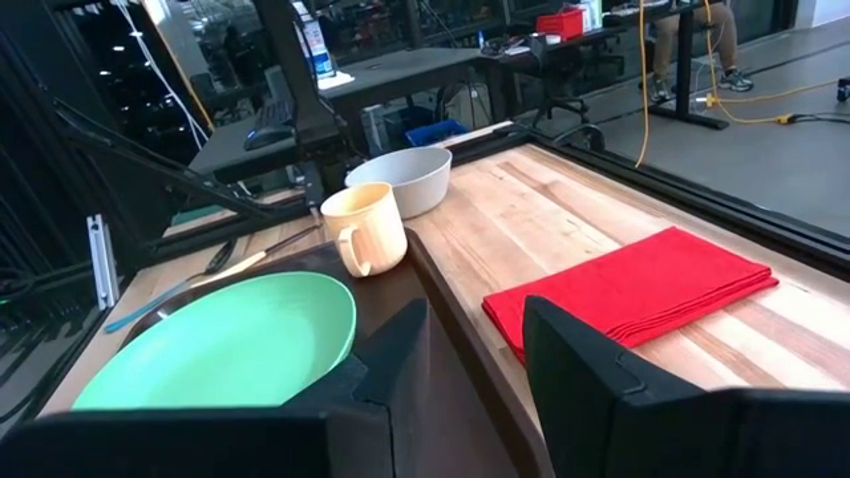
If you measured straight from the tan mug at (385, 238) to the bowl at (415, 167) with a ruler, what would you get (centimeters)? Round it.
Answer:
Around 26 centimeters
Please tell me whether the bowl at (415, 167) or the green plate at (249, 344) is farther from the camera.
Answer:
The bowl
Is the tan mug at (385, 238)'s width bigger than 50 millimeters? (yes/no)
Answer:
Yes
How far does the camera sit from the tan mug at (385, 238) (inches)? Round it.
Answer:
Around 19 inches
